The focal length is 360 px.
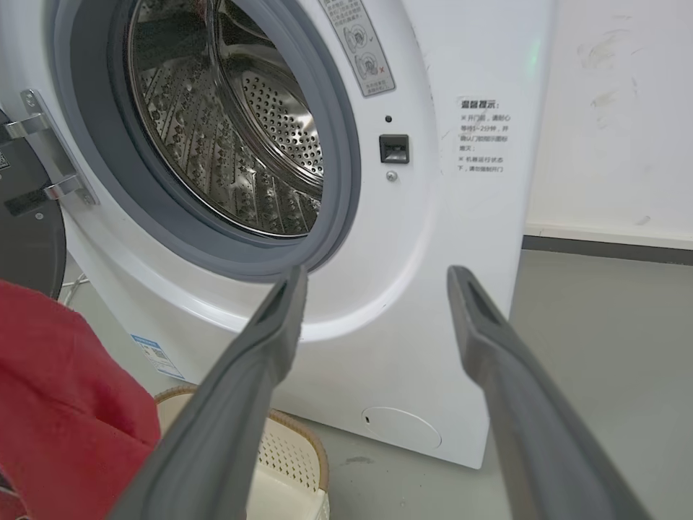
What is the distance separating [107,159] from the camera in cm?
42.5

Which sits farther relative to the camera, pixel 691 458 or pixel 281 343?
pixel 691 458

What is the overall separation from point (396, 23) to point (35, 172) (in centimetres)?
44.3

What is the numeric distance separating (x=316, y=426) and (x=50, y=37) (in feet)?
2.01

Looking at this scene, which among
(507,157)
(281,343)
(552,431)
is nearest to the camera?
(552,431)

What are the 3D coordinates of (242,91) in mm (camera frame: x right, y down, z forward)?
(-212, -344, 730)

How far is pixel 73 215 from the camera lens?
0.48 m

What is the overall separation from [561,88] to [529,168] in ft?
2.02

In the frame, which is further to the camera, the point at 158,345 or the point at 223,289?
the point at 158,345

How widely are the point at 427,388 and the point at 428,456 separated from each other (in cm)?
20.3

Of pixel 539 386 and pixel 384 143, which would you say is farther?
pixel 384 143

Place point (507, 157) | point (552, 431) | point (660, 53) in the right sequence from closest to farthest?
point (552, 431) < point (507, 157) < point (660, 53)

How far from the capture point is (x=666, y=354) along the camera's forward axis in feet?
1.94

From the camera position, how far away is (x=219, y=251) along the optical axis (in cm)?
46.3

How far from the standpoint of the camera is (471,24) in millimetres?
189

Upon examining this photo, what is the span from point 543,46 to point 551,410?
19.9 cm

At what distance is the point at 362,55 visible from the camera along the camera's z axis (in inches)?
9.46

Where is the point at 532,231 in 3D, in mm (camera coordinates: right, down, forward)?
(469, -73, 865)

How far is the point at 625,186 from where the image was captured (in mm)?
718

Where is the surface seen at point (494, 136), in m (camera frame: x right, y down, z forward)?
(0.094, -0.079, 0.219)

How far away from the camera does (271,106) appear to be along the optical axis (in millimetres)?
733

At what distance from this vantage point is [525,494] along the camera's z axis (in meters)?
0.06

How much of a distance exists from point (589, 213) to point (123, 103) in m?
0.91
